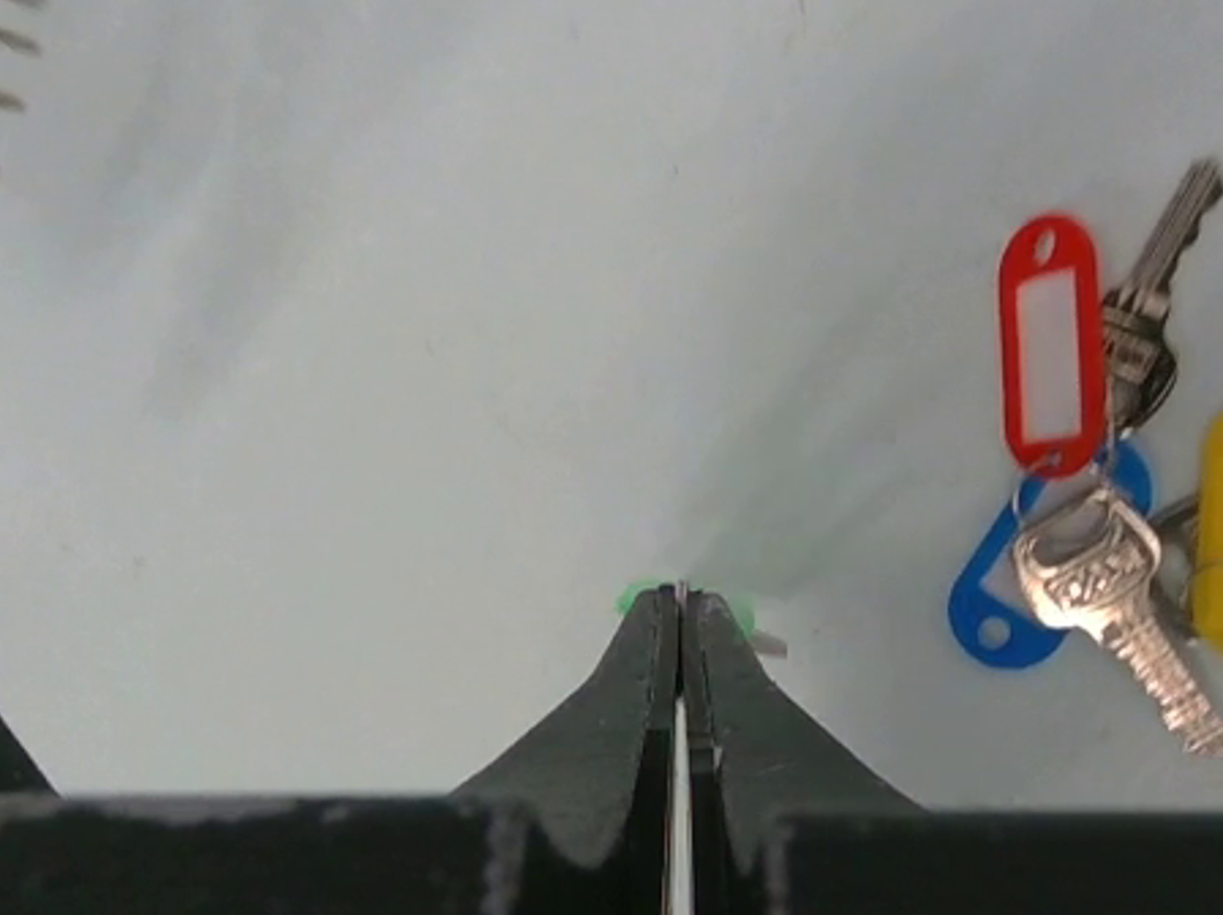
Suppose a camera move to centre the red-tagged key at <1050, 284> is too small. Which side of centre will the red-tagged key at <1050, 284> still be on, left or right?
Right

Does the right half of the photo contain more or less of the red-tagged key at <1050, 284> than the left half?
More

